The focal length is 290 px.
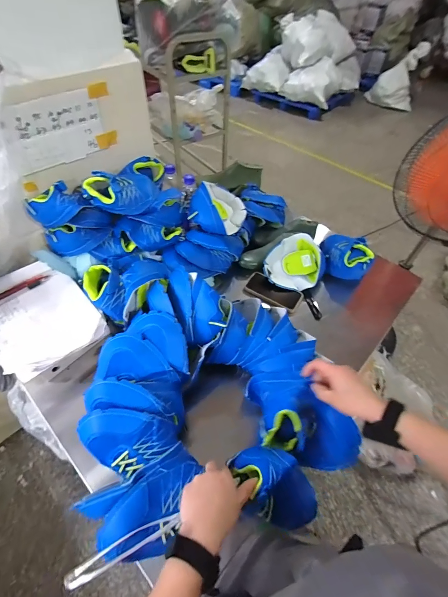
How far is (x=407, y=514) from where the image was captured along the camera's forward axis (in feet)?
3.705

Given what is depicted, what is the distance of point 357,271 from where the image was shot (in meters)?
0.826

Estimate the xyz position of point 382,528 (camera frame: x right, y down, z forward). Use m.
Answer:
(0.609, 0.886, 1.109)

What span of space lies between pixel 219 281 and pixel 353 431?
539 mm

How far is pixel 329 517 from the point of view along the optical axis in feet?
3.687

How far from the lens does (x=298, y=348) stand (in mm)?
609

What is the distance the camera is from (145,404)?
0.487 metres

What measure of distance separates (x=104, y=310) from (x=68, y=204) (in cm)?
25.3

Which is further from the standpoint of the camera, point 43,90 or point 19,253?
point 19,253

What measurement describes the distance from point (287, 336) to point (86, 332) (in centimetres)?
43.8

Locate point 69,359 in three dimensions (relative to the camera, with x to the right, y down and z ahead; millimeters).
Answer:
(-360, 142, 671)

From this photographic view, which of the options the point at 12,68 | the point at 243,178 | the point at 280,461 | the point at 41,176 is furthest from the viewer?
the point at 243,178

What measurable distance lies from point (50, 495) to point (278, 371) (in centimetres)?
116.8

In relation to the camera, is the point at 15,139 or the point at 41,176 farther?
the point at 41,176

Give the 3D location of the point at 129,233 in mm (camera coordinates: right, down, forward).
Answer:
(-249, -170, 756)

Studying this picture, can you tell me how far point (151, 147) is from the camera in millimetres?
857

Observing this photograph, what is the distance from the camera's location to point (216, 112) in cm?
152.0

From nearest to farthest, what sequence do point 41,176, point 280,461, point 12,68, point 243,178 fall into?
point 280,461, point 12,68, point 41,176, point 243,178

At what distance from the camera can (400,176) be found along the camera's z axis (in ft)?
2.895

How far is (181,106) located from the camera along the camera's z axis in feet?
4.469

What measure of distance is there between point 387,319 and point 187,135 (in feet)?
3.726

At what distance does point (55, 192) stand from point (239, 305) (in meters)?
0.496

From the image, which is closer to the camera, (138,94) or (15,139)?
(15,139)
